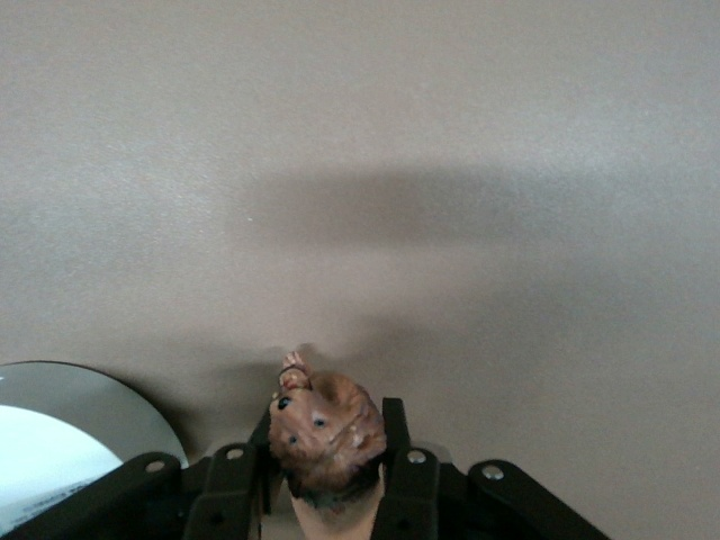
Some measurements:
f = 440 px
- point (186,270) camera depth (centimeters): 18
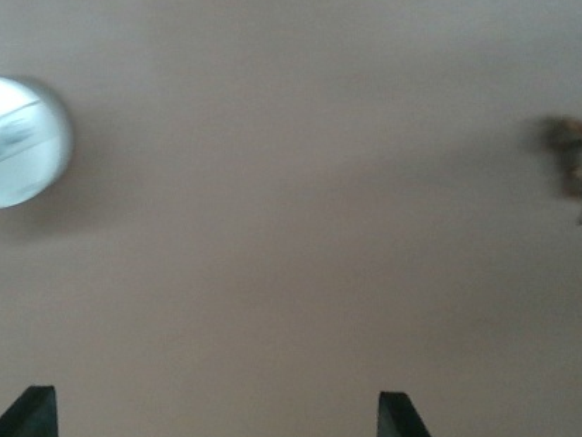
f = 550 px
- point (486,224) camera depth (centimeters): 57
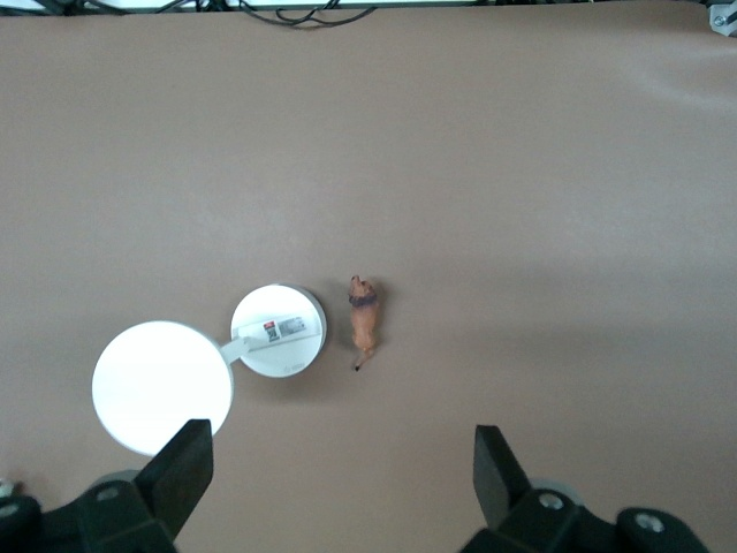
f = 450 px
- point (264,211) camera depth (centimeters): 59
